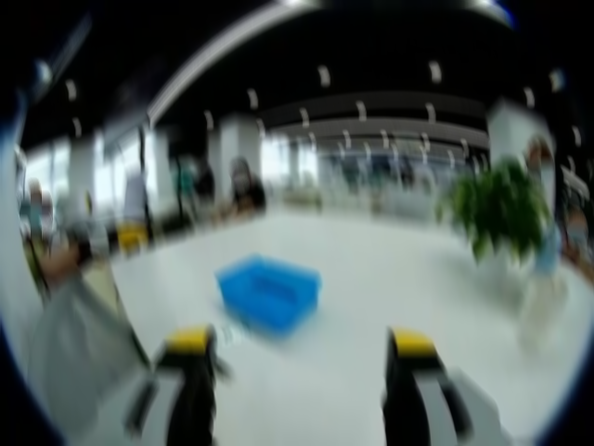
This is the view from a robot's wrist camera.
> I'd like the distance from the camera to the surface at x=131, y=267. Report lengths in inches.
18.6 inches
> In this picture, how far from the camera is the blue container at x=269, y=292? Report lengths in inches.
15.6 inches
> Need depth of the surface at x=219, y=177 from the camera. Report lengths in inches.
163.3 inches
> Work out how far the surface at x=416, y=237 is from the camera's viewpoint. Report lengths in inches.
30.0 inches
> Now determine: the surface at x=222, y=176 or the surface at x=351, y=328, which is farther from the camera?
The surface at x=222, y=176
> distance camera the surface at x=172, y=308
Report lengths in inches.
12.6 inches
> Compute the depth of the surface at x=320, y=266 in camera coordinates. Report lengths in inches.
20.7 inches
